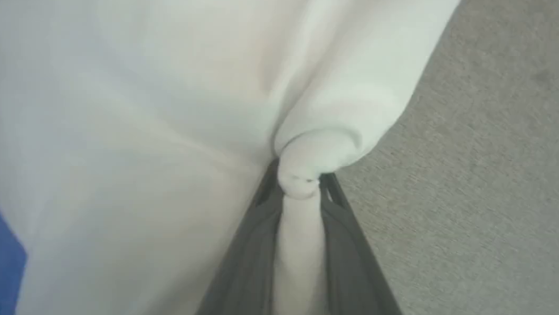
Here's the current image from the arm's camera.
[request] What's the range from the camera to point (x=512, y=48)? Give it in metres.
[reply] 0.133
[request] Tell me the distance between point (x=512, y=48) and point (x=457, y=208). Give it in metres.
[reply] 0.095
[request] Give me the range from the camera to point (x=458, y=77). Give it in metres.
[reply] 0.129
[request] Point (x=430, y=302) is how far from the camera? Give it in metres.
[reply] 0.147
